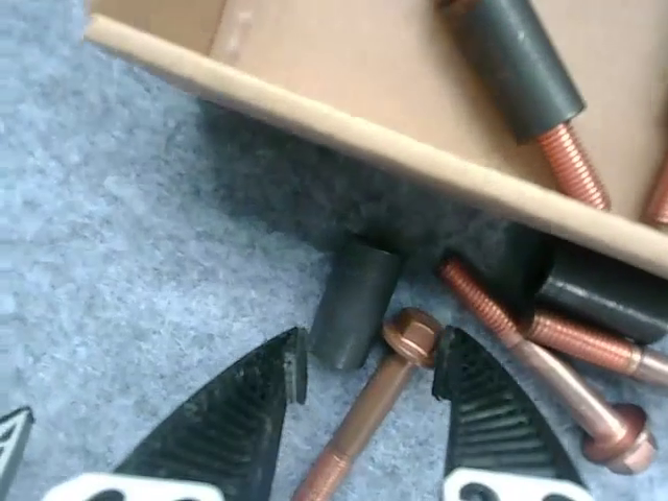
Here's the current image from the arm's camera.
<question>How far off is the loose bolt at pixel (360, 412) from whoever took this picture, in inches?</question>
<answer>The loose bolt at pixel (360, 412) lies at roughly 5.2 inches from the camera.</answer>
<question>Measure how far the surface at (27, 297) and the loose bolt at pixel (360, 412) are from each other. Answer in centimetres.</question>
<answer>Measured in 3D, the distance from the surface at (27, 297) to the loose bolt at pixel (360, 412) is 10.8 centimetres.</answer>
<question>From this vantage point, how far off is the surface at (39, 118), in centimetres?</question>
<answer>In camera coordinates, the surface at (39, 118) has a depth of 13.9 centimetres.</answer>
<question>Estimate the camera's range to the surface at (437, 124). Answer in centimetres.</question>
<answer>The surface at (437, 124) lies at roughly 12.9 centimetres from the camera.</answer>
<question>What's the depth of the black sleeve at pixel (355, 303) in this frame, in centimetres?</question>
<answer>Relative to the camera, the black sleeve at pixel (355, 303) sits at a depth of 12.4 centimetres.</answer>
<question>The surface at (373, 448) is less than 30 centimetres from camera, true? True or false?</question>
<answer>true</answer>
